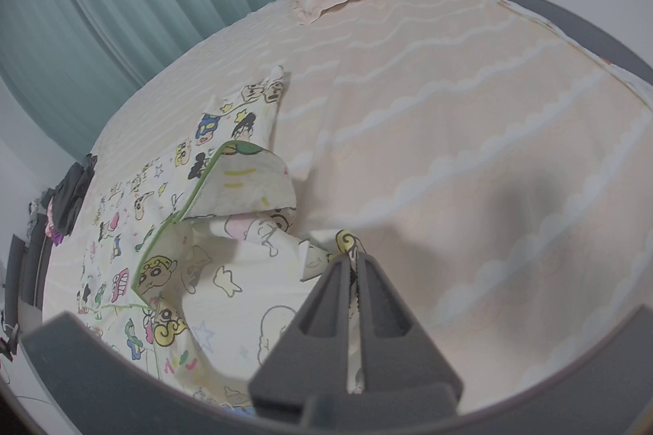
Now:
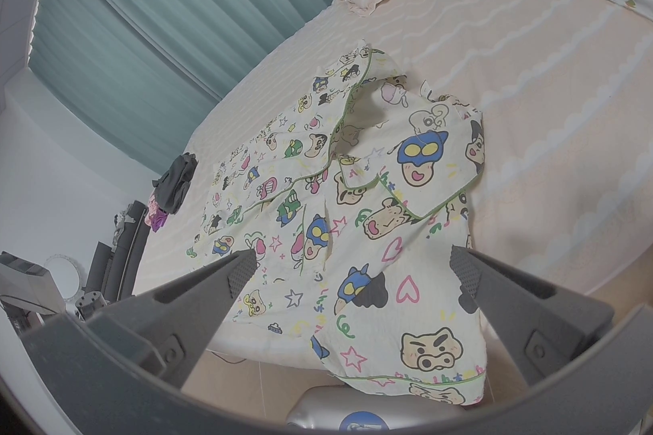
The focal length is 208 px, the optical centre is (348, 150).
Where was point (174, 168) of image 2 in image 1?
[69, 178]
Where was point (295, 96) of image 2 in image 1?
[183, 130]
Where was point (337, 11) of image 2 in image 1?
[280, 9]
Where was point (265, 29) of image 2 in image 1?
[206, 11]
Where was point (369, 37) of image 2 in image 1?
[292, 61]
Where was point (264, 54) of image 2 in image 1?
[199, 40]
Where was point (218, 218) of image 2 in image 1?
[87, 289]
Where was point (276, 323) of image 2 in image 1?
out of view
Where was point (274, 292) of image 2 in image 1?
out of view
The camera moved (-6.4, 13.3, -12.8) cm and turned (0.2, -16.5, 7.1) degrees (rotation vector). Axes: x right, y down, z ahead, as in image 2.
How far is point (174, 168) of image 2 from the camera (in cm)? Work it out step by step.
In image 1: (69, 178)
Lens distortion: too large to triangulate
Depth ≈ 73.8 cm
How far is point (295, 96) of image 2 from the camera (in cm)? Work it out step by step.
In image 1: (183, 130)
Lens distortion: too large to triangulate
Depth ≈ 51.7 cm
